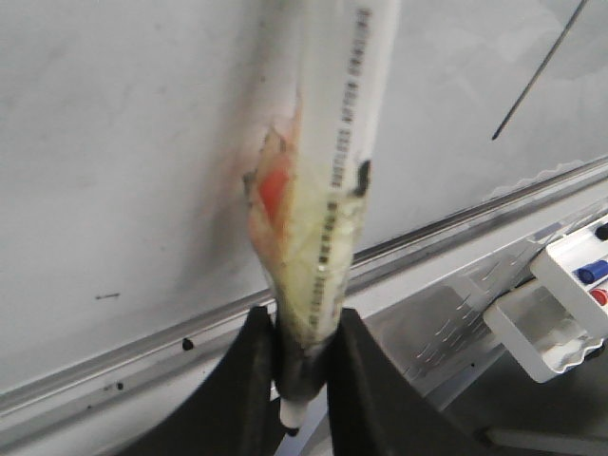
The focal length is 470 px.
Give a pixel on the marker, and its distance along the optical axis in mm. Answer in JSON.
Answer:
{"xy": [332, 191], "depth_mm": 72}

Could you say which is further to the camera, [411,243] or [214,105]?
[411,243]

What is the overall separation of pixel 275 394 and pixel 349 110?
0.073 m

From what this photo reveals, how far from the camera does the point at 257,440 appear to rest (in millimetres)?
67

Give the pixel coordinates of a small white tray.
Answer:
[557, 306]

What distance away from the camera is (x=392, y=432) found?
0.067 metres

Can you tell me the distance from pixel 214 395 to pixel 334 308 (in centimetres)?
2.6

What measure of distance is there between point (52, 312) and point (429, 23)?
10.4cm

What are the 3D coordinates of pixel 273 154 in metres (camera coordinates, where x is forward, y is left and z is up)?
(0.091, 0.006, 0.011)

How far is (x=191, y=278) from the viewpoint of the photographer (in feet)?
0.398

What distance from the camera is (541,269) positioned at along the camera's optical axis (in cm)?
42.7

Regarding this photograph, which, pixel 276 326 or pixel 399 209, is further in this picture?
pixel 399 209

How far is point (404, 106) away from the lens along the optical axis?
4.87 inches

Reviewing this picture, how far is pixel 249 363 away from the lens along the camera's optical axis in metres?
0.085

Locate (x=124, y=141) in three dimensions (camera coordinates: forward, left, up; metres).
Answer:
(0.081, 0.031, 0.012)

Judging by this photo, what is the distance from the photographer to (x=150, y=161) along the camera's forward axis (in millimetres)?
87

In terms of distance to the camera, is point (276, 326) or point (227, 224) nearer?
point (276, 326)

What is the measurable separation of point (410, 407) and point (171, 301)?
0.072 metres

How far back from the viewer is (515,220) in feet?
0.944
